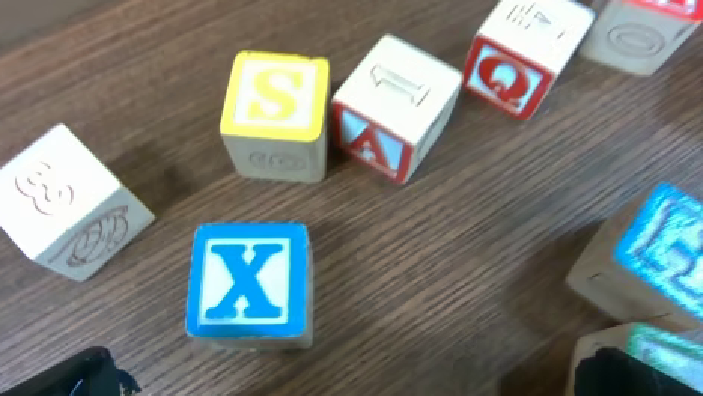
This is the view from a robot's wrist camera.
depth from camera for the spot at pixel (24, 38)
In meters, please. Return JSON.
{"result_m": 0.199}
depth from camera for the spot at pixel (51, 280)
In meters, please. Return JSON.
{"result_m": 0.159}
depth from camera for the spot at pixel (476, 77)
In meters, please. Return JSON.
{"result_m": 0.174}
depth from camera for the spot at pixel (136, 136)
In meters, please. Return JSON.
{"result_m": 0.179}
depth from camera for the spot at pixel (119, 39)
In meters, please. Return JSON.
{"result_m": 0.198}
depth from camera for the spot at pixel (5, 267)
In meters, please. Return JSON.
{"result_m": 0.161}
